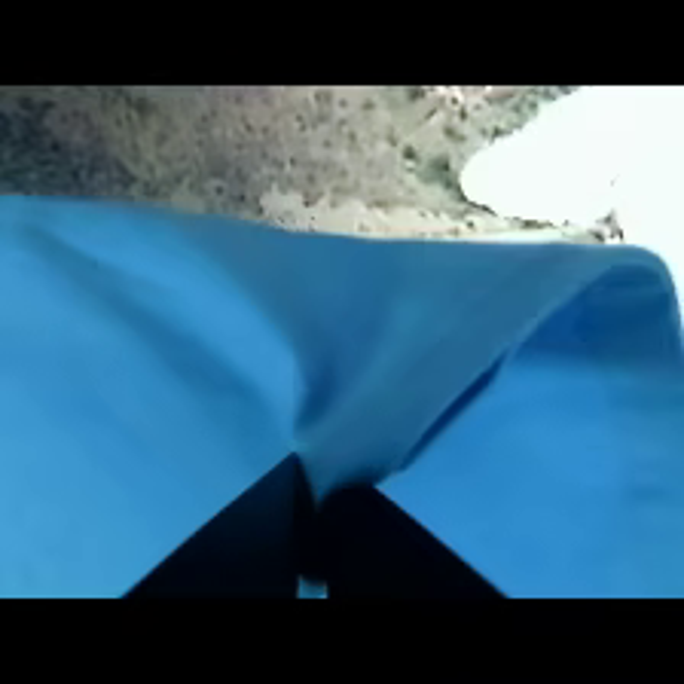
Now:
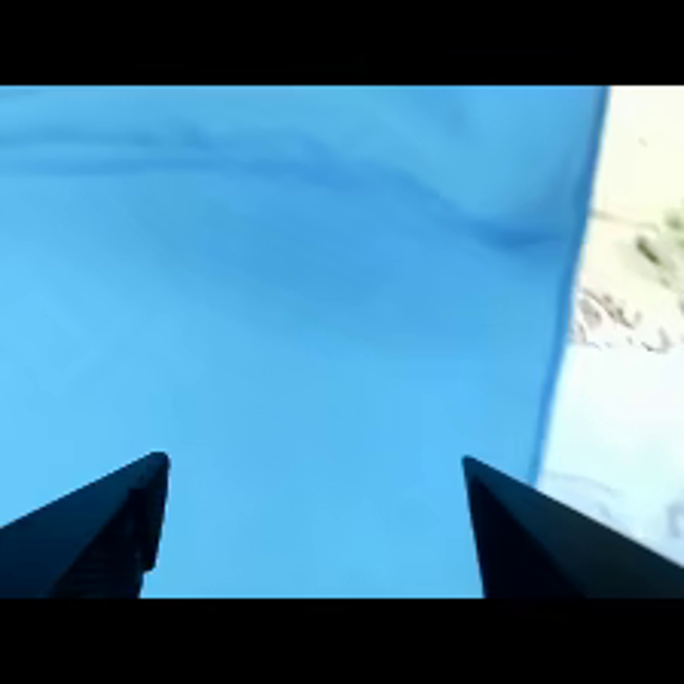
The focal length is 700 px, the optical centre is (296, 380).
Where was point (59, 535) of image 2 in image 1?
on the gripper
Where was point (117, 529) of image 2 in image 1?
on the gripper
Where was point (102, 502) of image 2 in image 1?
on the gripper
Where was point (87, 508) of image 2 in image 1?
on the gripper
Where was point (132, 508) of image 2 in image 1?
on the gripper
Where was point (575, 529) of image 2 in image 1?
on the gripper
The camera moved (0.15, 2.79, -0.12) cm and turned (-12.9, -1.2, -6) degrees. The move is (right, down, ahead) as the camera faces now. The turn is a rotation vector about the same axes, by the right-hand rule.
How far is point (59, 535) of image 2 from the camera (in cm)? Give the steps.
Match in image 1: it moves with the camera, so can't triangulate
Depth ~ 11.7 cm
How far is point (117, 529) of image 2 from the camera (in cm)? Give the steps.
Match in image 1: it moves with the camera, so can't triangulate
Depth ~ 13.5 cm
